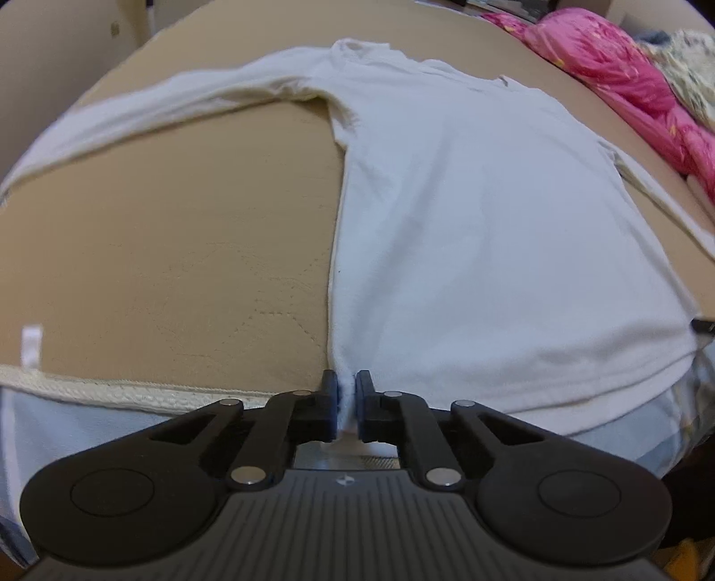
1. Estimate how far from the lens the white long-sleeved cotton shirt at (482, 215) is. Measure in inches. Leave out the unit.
8.1
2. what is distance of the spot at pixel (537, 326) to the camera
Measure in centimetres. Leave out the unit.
17.2
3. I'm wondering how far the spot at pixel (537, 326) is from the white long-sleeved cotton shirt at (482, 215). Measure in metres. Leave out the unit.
0.083
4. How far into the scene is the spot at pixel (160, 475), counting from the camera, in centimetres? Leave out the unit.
5.5
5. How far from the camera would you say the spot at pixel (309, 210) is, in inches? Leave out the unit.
7.7
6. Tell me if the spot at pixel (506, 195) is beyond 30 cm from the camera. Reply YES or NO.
NO
